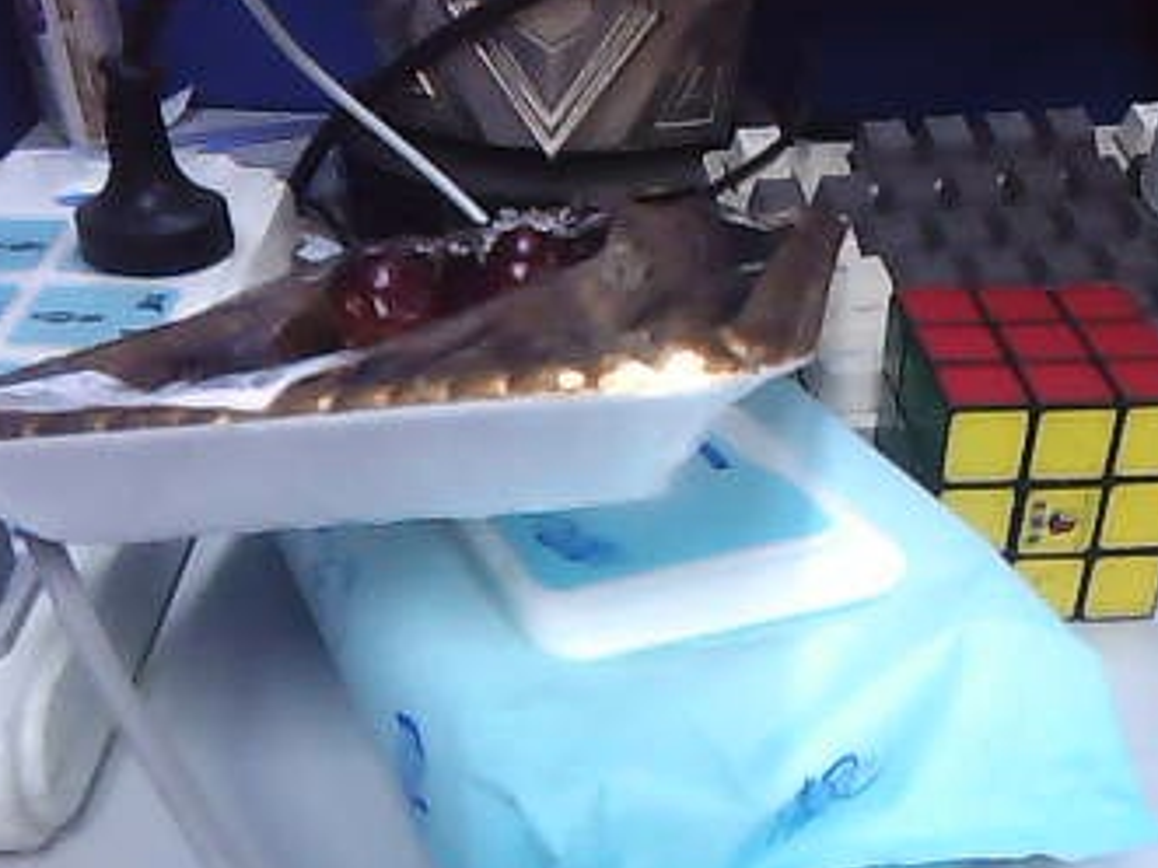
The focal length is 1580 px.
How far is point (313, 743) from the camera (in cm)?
31.4
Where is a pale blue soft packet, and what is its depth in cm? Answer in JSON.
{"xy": [634, 810], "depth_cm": 23.8}
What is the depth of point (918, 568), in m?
0.283
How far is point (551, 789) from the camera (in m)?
0.239
